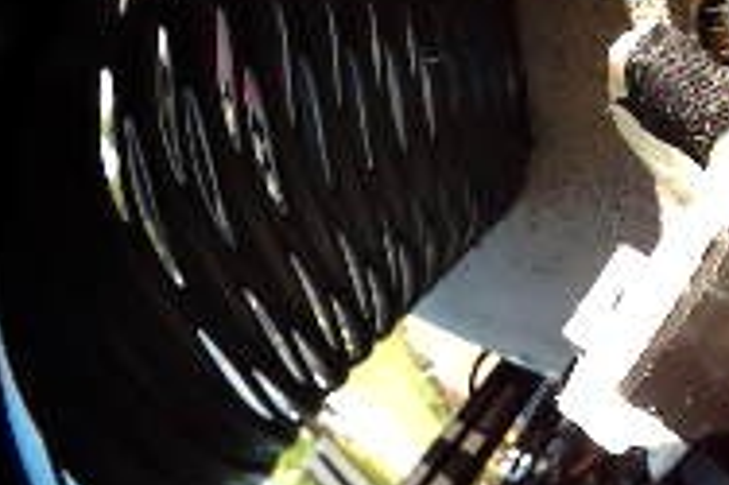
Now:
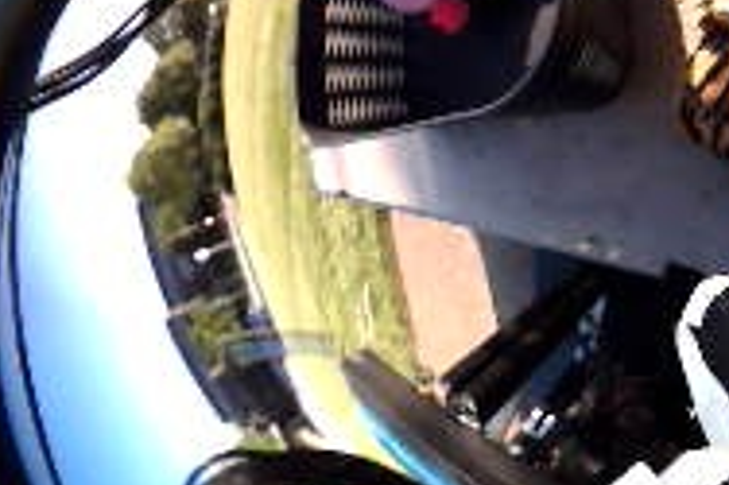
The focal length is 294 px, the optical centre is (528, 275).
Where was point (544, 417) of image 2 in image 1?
[520, 457]
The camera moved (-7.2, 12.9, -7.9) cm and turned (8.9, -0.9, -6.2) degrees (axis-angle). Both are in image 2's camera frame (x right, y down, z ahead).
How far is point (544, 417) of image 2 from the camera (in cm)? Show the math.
In image 1: (520, 457)
Lens distortion: too large to triangulate
Depth ≈ 47.7 cm
